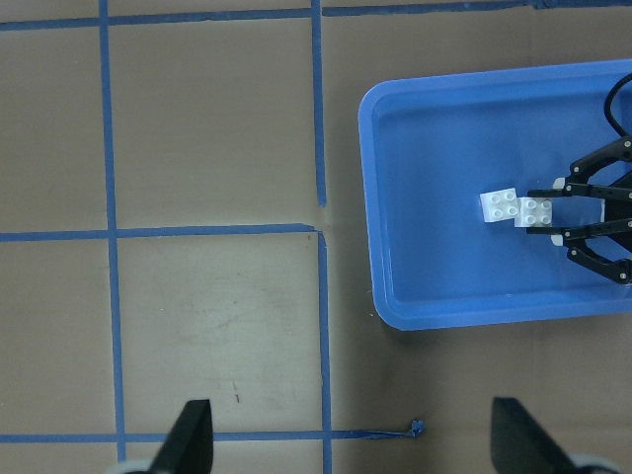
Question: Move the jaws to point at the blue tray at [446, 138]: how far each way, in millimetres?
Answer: right by 131 mm, up by 131 mm

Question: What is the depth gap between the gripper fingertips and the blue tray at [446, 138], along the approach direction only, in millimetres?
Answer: 365 mm

